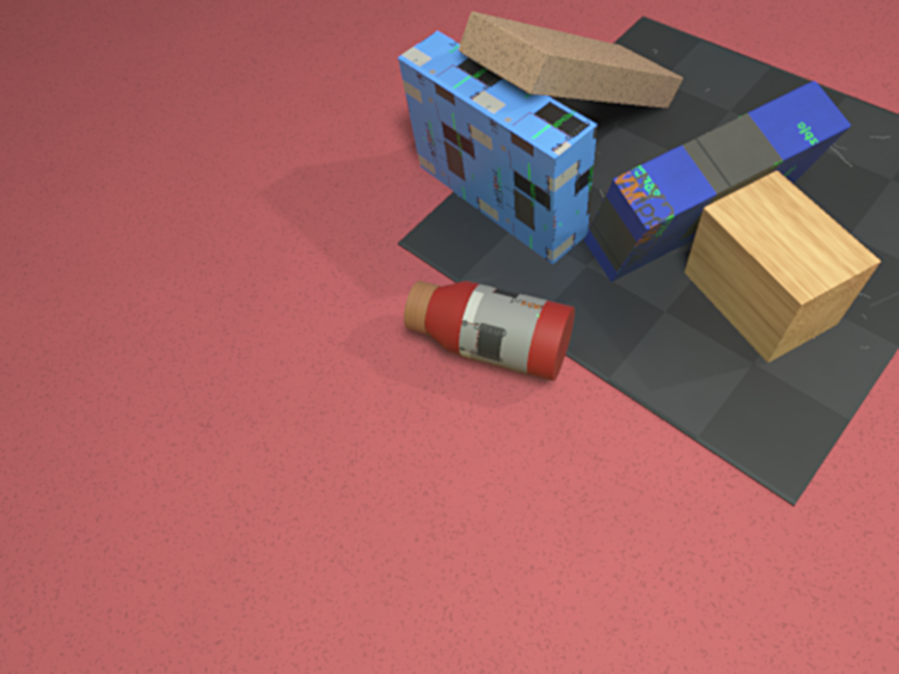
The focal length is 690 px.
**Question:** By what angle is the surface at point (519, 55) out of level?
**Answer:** about 54°

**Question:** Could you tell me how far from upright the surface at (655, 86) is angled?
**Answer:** about 0°

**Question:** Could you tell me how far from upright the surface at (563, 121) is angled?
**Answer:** about 90°

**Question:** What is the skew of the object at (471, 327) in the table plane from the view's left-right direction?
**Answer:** about 21°

